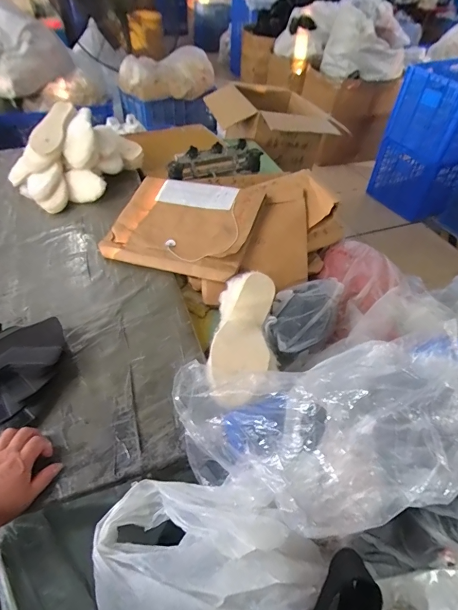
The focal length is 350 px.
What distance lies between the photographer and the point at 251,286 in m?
0.70

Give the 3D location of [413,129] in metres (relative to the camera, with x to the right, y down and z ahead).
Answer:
(1.104, -1.049, 2.122)

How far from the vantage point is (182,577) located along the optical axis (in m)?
0.39

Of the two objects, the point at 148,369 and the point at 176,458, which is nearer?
the point at 176,458

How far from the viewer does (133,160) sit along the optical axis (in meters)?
1.10

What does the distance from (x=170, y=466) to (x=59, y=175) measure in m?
0.87

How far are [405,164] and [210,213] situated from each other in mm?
1953

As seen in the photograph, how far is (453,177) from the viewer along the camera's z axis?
2.11 meters

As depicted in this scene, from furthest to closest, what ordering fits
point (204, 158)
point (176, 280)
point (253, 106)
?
point (253, 106) > point (204, 158) > point (176, 280)

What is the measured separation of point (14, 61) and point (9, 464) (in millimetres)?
2063

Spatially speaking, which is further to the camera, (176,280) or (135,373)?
(176,280)

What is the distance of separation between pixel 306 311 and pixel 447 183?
6.528ft

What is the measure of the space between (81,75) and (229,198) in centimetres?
173.2

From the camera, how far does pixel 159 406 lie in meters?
0.60

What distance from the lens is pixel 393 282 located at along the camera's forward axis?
2.636ft

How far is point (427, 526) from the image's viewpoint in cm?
49.0

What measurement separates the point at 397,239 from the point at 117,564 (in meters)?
2.28

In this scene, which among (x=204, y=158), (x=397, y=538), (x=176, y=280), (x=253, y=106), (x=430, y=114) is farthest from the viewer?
(x=430, y=114)

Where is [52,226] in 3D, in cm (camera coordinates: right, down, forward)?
(-46.7, -20.7, 93.7)

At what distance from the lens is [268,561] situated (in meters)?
0.41

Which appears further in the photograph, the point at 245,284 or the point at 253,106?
the point at 253,106

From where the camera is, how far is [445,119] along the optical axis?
6.309ft

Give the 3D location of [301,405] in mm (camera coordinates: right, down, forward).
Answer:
(84, 115, 409)
